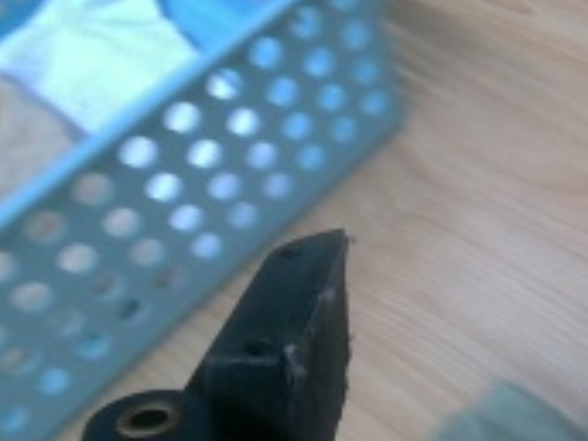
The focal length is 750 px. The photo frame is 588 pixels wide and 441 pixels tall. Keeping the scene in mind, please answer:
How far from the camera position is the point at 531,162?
25.1 centimetres

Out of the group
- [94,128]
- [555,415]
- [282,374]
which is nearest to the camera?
[282,374]

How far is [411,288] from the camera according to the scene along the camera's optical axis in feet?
0.78

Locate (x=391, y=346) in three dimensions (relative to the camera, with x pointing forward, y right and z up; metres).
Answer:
(0.227, 0.031, -0.039)

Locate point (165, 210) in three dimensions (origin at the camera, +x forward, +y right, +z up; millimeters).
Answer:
(223, -35, 3)

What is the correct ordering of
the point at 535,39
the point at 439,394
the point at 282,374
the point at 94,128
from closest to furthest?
the point at 282,374
the point at 439,394
the point at 535,39
the point at 94,128

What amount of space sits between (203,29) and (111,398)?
0.577ft

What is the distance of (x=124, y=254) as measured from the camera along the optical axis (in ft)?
0.73

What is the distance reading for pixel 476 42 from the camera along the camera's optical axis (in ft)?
0.97

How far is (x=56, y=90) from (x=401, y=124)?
0.472ft

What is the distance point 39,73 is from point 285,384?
0.954ft

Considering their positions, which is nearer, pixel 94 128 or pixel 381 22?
pixel 381 22

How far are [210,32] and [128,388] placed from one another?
0.17 meters

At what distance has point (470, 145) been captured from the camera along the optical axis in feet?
0.87

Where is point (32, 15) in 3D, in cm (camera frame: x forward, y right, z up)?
(38.0, -11.9, 9.6)

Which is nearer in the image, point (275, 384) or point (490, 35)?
point (275, 384)

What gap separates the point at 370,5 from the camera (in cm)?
23.0

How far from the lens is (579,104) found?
26.0cm

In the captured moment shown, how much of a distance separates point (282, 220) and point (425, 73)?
0.09 metres

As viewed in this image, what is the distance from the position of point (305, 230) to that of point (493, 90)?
0.293ft

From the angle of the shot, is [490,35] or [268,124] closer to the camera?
[268,124]

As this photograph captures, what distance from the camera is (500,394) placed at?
19.6cm

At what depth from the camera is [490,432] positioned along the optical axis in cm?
19.0
